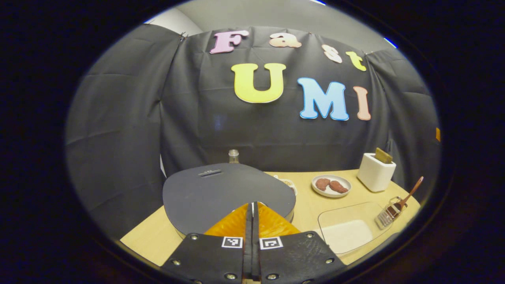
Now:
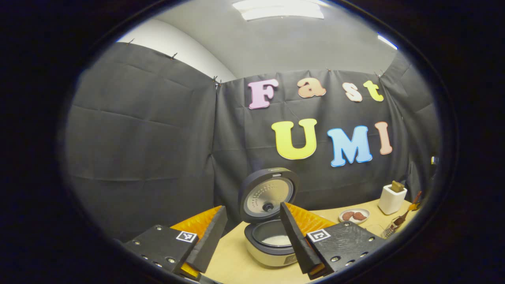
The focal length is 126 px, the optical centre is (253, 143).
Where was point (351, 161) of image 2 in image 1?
[324, 116]
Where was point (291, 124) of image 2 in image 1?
[255, 66]
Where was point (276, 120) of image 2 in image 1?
[238, 62]
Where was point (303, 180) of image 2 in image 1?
[266, 130]
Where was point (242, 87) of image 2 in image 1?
[208, 37]
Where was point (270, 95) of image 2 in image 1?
[237, 42]
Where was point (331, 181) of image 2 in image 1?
[299, 136]
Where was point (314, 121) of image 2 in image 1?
[282, 66]
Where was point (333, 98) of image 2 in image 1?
[309, 53]
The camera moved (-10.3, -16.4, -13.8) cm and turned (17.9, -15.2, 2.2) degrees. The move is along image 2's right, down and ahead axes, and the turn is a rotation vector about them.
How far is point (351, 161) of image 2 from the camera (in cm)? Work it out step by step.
In image 1: (324, 116)
Lens distortion: too large to triangulate
Depth by eye ≈ 72.1 cm
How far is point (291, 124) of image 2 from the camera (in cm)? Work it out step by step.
In image 1: (255, 66)
Lens distortion: too large to triangulate
Depth by eye ≈ 92.1 cm
